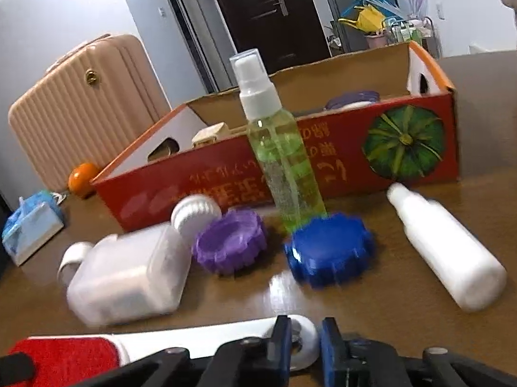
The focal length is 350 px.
Which side of the white bottle at pixel <465, 267>, right or left from the camera's view, can a gripper come in from sideways with no risk of bumping the ridged blue cap at pixel <333, 248>?
Right
Suppose this photo were printed on window glass so it reads correctly from indoors. Seen from outdoors, is the white bottle at pixel <465, 267> to the right or left of the ridged blue cap at pixel <333, 248>?
Left
